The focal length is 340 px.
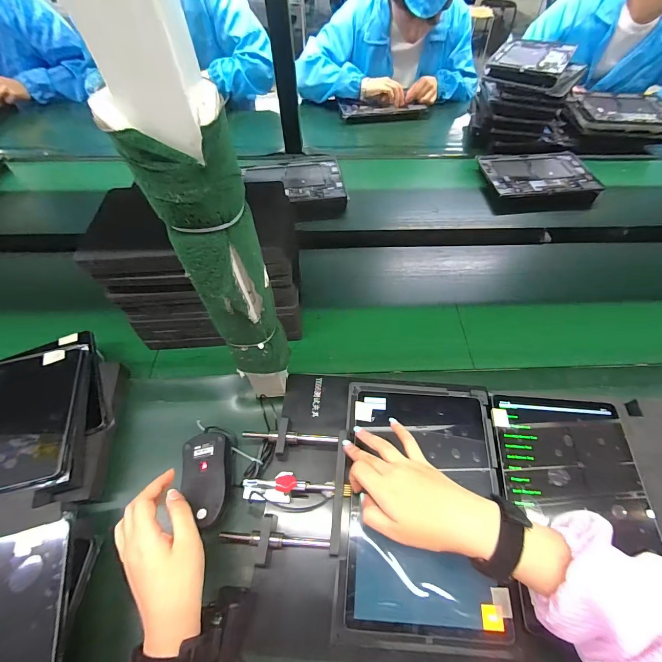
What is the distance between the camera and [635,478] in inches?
14.86

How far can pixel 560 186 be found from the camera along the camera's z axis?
2.508 ft

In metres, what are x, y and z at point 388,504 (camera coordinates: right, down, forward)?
(0.055, 0.163, 0.305)

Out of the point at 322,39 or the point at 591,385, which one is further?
the point at 322,39

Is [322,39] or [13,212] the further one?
[322,39]

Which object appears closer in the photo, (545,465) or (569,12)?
(545,465)

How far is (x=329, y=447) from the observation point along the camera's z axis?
1.384 ft

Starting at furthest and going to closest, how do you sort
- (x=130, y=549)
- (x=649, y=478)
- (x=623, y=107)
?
(x=623, y=107) → (x=649, y=478) → (x=130, y=549)

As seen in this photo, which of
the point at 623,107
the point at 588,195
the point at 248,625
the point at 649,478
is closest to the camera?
the point at 248,625

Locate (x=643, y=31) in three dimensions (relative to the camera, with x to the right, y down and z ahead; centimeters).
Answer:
(92.8, -88.0, 98.0)

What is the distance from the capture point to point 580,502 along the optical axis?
366mm

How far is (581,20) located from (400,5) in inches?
22.94

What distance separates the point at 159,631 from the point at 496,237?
78.0cm

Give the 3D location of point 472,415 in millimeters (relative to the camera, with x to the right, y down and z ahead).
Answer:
(188, 114, 430)

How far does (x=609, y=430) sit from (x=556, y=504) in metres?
0.131

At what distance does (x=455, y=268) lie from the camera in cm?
65.7

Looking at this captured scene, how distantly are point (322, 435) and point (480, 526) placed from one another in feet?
0.672

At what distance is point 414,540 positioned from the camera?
288 millimetres

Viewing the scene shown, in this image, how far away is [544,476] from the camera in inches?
15.21

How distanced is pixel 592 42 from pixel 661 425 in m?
1.238

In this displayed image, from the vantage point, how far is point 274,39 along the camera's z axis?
2.393 feet

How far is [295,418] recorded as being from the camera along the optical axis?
0.445 meters

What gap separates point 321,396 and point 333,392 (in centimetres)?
1.7
